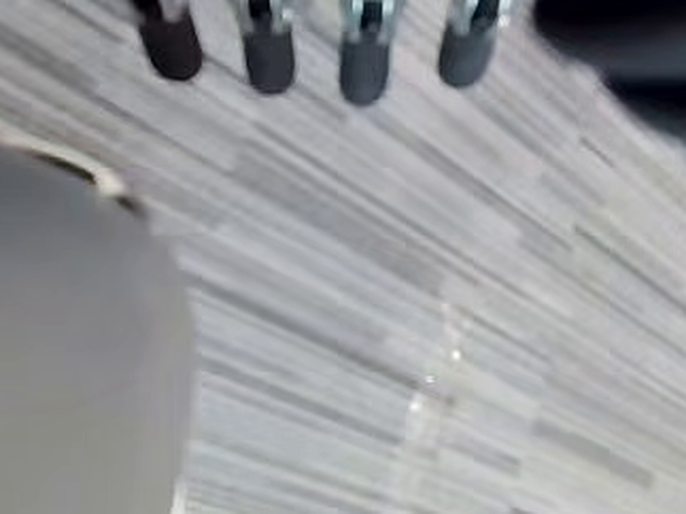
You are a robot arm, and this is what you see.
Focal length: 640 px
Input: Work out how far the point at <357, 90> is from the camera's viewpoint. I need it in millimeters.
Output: It's 184 millimeters away.
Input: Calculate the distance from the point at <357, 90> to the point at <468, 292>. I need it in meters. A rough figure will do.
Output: 0.62 meters or so.
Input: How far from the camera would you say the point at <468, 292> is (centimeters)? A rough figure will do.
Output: Roughly 78 centimeters.
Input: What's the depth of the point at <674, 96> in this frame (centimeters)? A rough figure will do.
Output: 10 centimeters, roughly.
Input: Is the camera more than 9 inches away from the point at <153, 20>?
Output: Nope.
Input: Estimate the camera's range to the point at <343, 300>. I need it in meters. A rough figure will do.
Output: 0.69 meters or so.
